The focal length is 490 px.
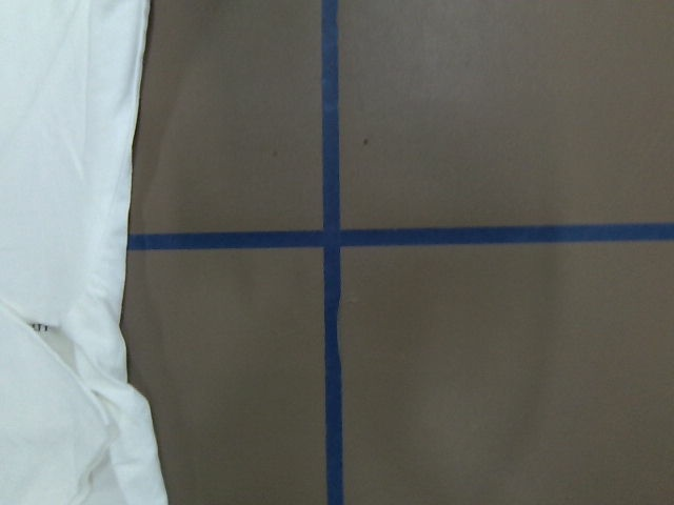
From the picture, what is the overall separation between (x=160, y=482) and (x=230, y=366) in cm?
7.4

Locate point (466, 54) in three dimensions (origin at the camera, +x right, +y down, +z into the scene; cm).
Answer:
(6.8, -10.4, 25.8)

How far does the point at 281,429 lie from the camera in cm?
26.1

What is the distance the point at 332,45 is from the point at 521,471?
0.247 meters

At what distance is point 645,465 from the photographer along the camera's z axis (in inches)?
9.83

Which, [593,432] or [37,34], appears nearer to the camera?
[593,432]

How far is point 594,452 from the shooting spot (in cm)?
25.1

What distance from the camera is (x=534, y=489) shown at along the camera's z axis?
0.253 meters

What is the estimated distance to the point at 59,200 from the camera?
10.65 inches

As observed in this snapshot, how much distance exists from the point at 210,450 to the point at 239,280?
0.307ft

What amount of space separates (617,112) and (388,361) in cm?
17.6

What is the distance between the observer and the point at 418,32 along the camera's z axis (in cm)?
26.0

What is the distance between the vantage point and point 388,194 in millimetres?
260

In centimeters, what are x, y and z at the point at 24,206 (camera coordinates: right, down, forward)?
(-17.6, -2.5, 27.3)

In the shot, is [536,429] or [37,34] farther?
[37,34]

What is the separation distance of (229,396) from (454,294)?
13.3cm

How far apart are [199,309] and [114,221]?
0.066 m

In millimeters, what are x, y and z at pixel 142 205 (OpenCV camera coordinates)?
(-109, -25, 270)

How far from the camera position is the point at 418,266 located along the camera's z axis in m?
0.258

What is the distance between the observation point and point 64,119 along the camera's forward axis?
26.9 centimetres
